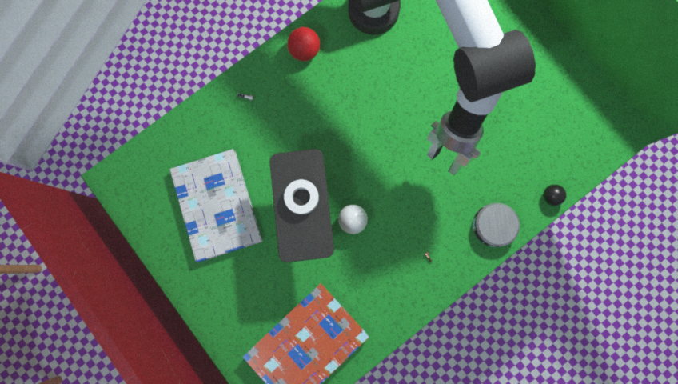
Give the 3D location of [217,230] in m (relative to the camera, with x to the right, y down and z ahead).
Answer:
(-0.239, 0.074, 0.992)

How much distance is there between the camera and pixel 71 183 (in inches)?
70.29

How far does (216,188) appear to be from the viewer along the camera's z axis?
3.293 ft

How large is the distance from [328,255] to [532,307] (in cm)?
111.2

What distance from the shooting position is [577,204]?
1.769 metres

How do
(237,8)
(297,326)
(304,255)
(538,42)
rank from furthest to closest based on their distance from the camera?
(237,8) > (538,42) > (297,326) > (304,255)

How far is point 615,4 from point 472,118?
38.1 centimetres

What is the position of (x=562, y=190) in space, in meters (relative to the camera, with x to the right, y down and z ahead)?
(0.433, -0.002, 0.981)

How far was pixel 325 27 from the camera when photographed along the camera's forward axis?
1075 millimetres

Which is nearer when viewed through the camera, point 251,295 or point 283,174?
point 283,174

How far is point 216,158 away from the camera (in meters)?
1.013

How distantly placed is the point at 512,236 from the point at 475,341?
0.848 metres

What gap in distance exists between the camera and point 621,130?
3.414 feet

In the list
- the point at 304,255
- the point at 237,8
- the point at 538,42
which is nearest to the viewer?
the point at 304,255

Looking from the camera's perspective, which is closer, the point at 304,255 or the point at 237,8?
the point at 304,255

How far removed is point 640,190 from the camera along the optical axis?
1.775 metres

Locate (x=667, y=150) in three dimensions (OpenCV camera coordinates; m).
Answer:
(1.163, -0.149, 1.796)

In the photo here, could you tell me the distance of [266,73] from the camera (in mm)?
1061

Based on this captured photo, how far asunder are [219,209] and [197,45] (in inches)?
42.22

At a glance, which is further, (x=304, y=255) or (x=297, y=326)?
(x=297, y=326)

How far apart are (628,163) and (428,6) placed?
113.3 cm

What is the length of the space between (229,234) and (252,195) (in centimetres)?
9.0

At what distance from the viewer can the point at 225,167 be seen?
1.010 metres
